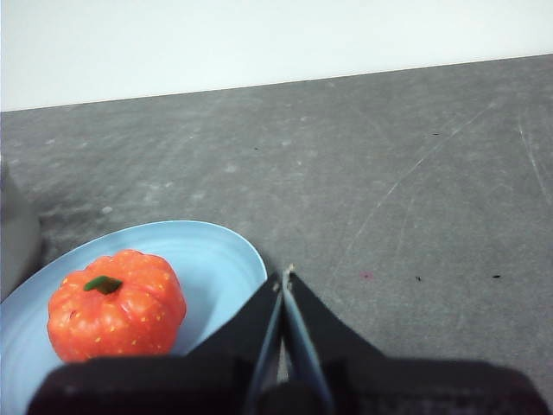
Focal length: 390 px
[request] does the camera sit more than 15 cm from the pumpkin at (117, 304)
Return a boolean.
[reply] true
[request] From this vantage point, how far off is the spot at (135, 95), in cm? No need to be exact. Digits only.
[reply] 80
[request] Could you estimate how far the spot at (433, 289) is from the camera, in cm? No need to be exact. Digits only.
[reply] 27
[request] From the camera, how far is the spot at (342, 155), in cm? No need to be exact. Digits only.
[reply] 46
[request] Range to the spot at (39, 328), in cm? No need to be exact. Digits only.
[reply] 29
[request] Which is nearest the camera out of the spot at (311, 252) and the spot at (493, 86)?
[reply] spot at (311, 252)
